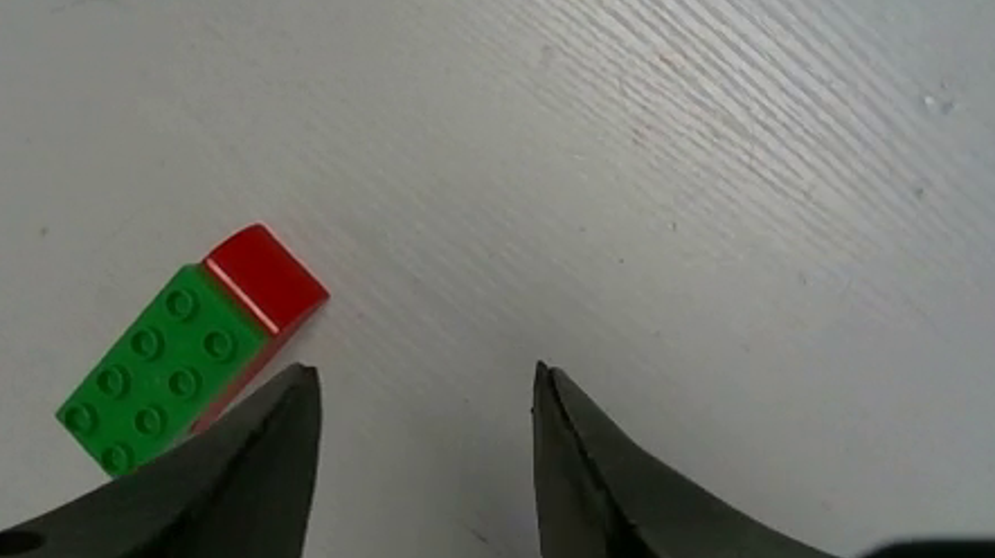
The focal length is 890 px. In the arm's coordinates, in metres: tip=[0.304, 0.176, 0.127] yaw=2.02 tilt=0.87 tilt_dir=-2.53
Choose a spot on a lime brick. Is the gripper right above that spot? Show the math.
Lime brick: at (187, 345)
Where the gripper would land: (515, 334)
Error right in the image ≈ -0.089 m
Error up in the image ≈ -0.003 m
Image right, in the arm's axes = (cos(yaw), sin(yaw)) = (cos(2.02), sin(2.02)) = (-0.434, 0.901)
Image up, in the arm's axes = (-sin(yaw), cos(yaw)) = (-0.901, -0.434)
Move = error right × image right + error up × image up = -0.089 × (-0.434, 0.901) + (-0.003) × (-0.901, -0.434) = (0.041, -0.079) m
Target = tip + move = (0.304, 0.176) + (0.041, -0.079) = (0.345, 0.097) m
Length of the move = √(0.041² + (-0.079)²) = 0.089 m
Lined up (within 0.02 m)? 0.089 ≥ 0.02, so no
